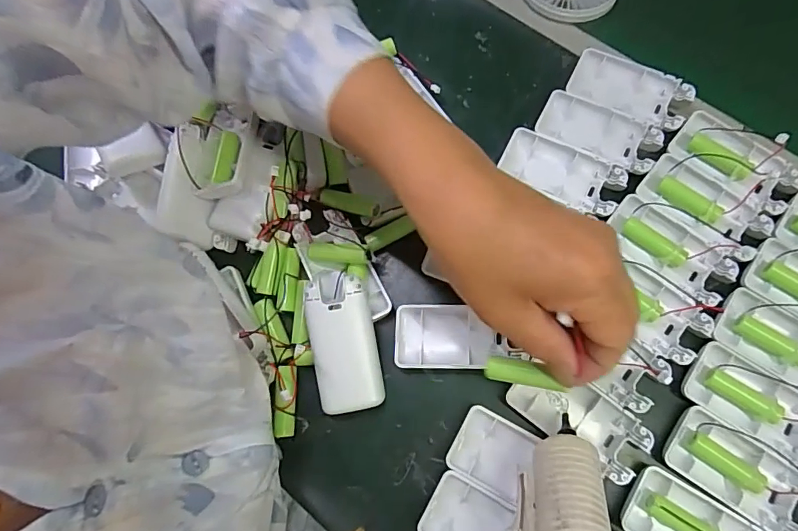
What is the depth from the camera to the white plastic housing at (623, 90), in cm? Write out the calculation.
Opposite edges: (572, 74), (686, 118)
Actual span parallel to the image plane ≈ 10.0 cm
Apparent span = √((686 − 572)² + (118 − 74)²) = 122 px
Focal length ≈ 460 px
Distance = focal length × actual span / apparent span = 460 × 10.0 / 122 = 37.7 cm
